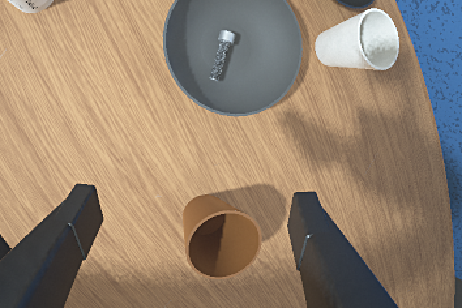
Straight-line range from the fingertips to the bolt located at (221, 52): 259 mm.
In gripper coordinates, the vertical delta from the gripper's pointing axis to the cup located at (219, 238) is 208 mm down.
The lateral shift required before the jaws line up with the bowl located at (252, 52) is 45 mm to the right.
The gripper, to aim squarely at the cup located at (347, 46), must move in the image up.
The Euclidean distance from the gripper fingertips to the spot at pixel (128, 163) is 255 mm.
